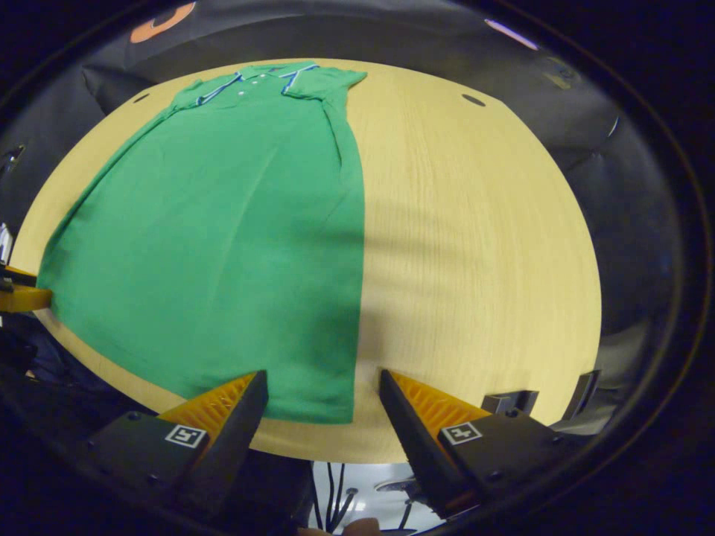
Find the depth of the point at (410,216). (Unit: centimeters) Roughly 17.6 cm
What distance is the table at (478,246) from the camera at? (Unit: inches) Roughly 6.9 in
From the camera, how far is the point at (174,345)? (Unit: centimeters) Roughly 11.6 cm
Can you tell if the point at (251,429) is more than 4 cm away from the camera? Yes
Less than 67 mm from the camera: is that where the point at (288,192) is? No
